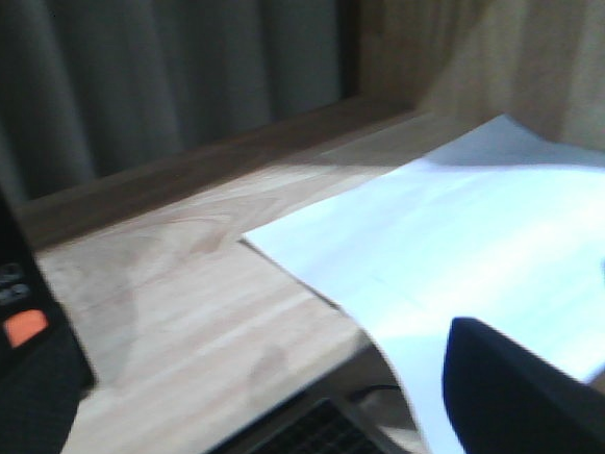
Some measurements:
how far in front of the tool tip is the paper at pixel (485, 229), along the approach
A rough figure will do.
22 cm
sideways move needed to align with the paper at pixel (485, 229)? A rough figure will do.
15 cm right
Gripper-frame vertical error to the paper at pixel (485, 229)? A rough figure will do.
5 cm down
